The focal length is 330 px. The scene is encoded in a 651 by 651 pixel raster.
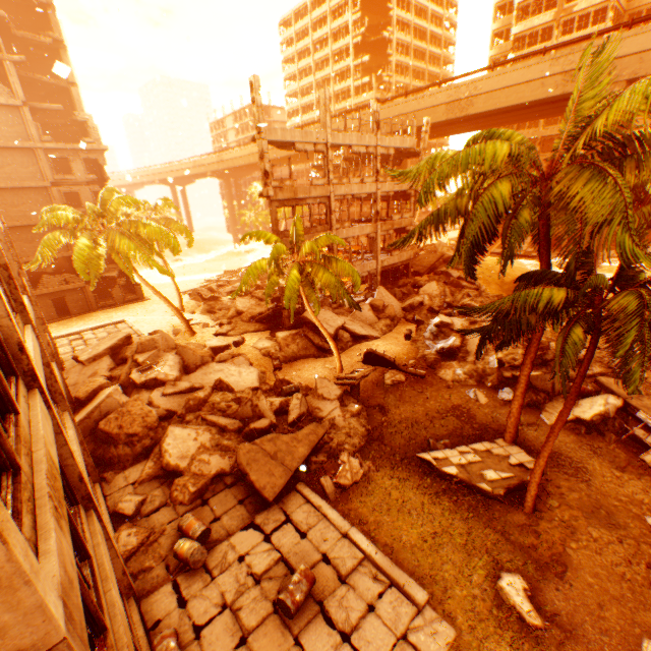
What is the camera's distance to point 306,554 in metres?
9.10

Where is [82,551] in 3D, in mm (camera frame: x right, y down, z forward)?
(-4061, 3789, 5449)

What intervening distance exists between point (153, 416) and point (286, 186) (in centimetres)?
1490

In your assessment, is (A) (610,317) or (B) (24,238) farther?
(B) (24,238)

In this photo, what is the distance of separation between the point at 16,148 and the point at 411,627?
41.2 metres

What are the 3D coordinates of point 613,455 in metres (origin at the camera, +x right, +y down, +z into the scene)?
(11.13, 5.01, 12.56)

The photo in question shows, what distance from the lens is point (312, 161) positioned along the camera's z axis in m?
64.4

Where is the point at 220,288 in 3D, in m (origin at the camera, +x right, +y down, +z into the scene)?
(-11.96, -4.22, 36.97)

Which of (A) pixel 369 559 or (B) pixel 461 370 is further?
(B) pixel 461 370

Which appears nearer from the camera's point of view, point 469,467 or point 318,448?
point 469,467

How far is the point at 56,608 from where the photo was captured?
2.44 m

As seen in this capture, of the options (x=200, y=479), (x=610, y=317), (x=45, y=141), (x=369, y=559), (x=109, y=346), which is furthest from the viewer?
(x=45, y=141)

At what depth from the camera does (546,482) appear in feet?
37.8

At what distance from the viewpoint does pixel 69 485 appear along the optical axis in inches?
254

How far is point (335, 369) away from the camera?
19250 mm

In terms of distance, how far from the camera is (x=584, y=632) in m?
8.00

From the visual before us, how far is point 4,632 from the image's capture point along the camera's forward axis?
2152mm

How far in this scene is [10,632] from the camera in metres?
2.18

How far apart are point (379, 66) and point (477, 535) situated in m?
72.6

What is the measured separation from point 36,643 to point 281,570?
792 centimetres

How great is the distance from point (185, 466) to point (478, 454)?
11.1 metres

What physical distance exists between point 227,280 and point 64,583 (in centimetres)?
3928

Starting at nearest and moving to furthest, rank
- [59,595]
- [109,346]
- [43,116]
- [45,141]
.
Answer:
[59,595], [109,346], [45,141], [43,116]
